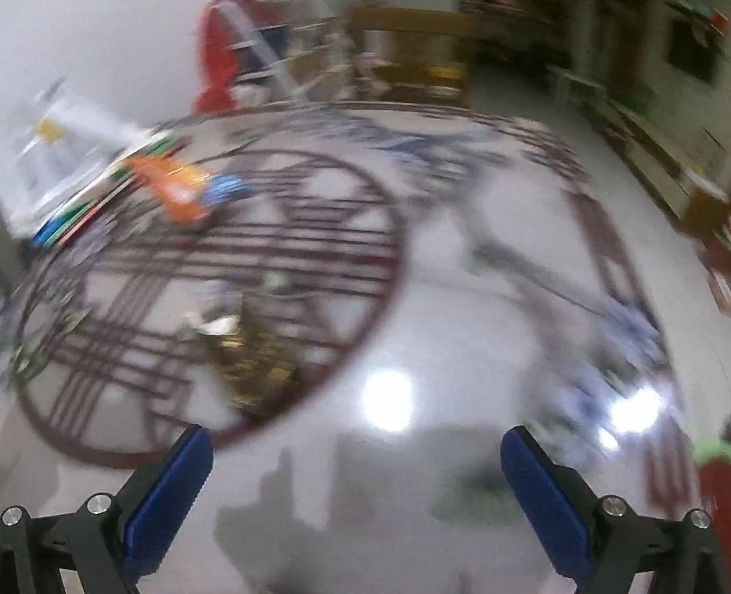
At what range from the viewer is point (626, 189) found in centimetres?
198.6

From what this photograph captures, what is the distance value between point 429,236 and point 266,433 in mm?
210

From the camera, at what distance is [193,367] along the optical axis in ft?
0.73

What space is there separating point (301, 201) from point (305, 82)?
1.06 metres

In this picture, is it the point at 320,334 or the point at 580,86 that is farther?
the point at 580,86

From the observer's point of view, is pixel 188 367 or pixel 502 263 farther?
pixel 502 263

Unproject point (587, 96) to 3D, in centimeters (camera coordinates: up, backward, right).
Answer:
(249.8, -323.5, 267.0)

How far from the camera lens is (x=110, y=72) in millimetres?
546

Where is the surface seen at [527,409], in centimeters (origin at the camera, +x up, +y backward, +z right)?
(-6.7, -19.5, 9.9)

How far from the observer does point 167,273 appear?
29.1 cm

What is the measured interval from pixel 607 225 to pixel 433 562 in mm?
372

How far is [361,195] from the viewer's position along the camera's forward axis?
359 mm

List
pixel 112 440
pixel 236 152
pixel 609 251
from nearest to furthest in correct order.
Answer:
pixel 112 440, pixel 609 251, pixel 236 152

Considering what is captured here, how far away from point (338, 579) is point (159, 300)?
0.25 meters

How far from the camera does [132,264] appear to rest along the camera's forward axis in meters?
0.31

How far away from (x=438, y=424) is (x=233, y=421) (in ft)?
0.40

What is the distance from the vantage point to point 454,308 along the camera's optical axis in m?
0.25

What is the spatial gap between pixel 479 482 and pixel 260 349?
14.8cm

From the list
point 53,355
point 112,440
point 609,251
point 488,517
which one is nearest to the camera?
point 488,517

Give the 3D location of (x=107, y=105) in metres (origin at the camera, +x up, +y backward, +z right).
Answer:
(0.461, -0.578, -0.583)

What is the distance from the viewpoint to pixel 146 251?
1.047ft

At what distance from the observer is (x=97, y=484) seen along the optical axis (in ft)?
0.52

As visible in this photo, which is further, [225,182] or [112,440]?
[225,182]
